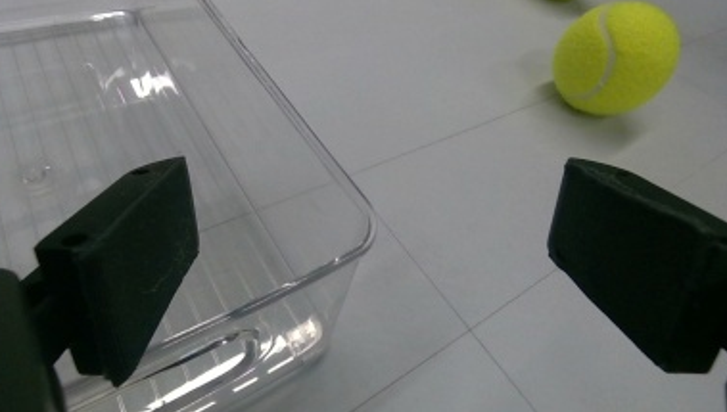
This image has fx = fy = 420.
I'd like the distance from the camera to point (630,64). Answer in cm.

24 cm

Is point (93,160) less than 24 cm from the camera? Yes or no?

yes

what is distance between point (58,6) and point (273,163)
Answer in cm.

19 cm

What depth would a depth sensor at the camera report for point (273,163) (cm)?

20 cm

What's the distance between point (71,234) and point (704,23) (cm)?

55 cm

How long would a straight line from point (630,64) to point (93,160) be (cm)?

28 cm

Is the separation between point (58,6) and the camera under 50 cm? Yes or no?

yes

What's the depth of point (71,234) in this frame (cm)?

6 cm

